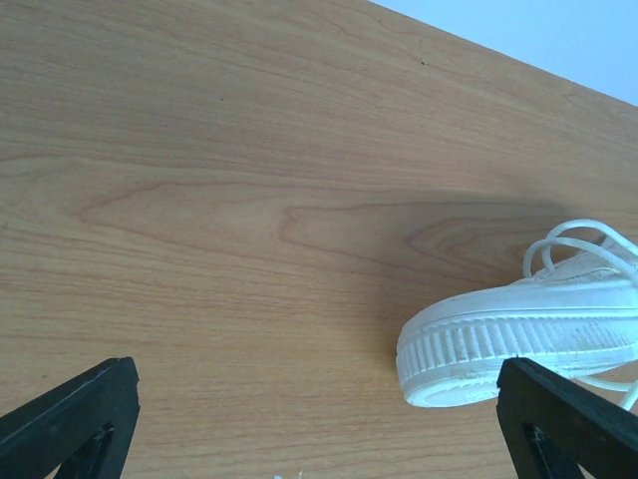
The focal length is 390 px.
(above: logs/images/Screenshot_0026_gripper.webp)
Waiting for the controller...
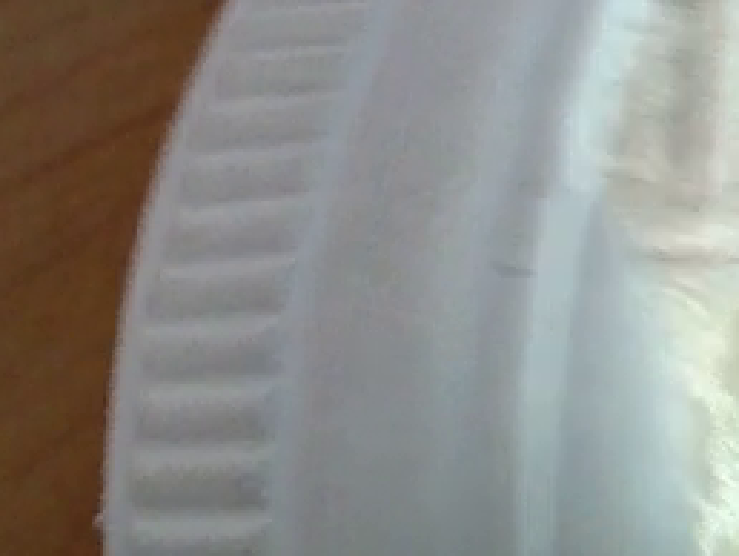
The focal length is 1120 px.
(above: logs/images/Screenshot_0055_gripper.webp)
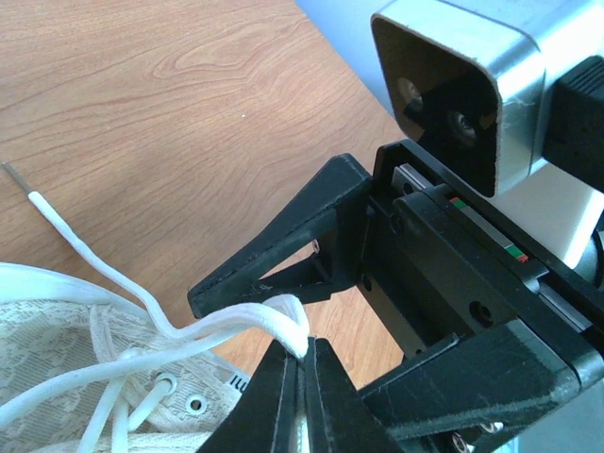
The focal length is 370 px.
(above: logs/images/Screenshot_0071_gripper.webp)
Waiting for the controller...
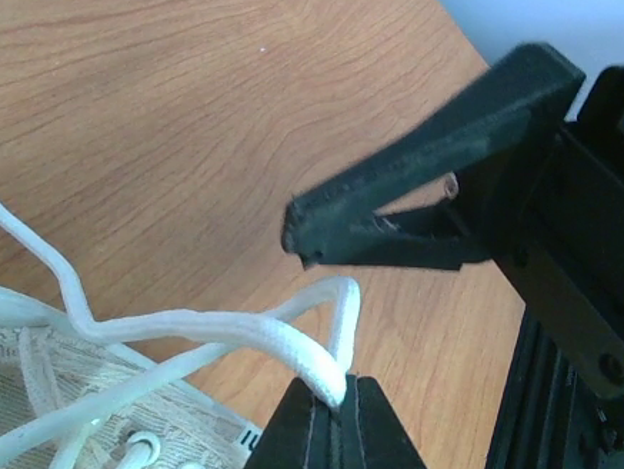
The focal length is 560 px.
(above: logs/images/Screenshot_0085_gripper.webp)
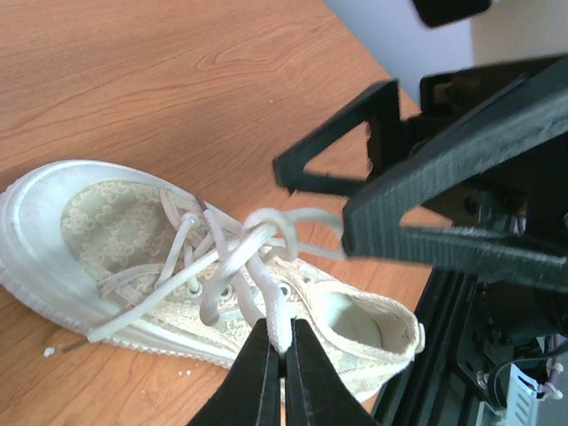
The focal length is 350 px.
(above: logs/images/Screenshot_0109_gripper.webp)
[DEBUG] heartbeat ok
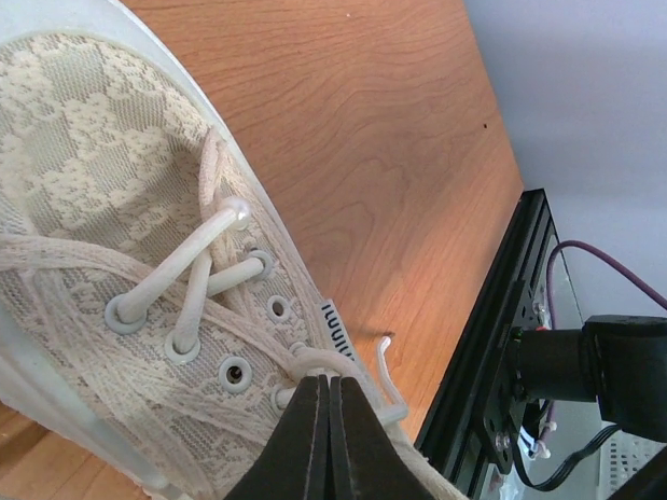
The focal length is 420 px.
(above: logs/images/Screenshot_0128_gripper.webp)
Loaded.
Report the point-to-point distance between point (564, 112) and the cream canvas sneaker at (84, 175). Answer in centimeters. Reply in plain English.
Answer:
It's about 60.0cm.
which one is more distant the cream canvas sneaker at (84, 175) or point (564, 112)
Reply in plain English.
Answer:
Point (564, 112) is further away.
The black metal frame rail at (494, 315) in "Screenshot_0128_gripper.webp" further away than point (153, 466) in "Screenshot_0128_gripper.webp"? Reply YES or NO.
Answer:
YES
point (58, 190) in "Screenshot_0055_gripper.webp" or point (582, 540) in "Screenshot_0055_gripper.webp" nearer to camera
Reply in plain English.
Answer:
It looks like point (582, 540) in "Screenshot_0055_gripper.webp" is nearer.
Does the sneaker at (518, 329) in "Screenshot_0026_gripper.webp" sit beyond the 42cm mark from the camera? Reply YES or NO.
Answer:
NO
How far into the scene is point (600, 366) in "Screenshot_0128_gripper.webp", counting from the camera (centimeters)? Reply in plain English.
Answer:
That's 32.5cm.
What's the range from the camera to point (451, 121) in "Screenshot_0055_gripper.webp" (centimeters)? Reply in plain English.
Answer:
About 8.5cm.
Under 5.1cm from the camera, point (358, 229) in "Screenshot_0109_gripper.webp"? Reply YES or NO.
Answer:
NO
